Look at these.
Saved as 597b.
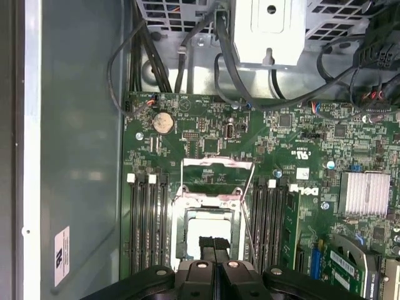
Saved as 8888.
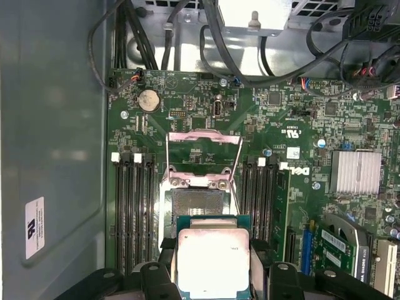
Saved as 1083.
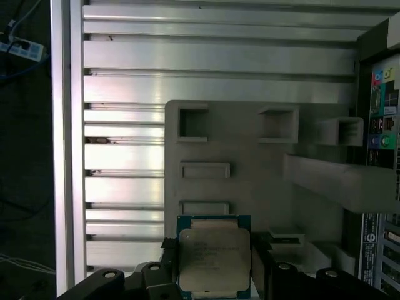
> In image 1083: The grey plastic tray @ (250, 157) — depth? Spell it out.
Twenty-nine centimetres.
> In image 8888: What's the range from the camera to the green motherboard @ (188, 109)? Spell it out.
Twenty-four centimetres.
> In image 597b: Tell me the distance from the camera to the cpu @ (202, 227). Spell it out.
Twenty-five centimetres.
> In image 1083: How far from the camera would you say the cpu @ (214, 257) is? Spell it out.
Fourteen centimetres.
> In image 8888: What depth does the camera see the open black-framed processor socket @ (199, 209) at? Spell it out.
Twenty-five centimetres.
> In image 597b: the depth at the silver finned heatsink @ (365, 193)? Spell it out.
Twenty-five centimetres.
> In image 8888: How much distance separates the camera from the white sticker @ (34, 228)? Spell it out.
Thirteen centimetres.
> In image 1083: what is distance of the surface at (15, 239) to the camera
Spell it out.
One hundred fourteen centimetres.
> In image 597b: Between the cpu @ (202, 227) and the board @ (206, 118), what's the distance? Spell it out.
Eleven centimetres.
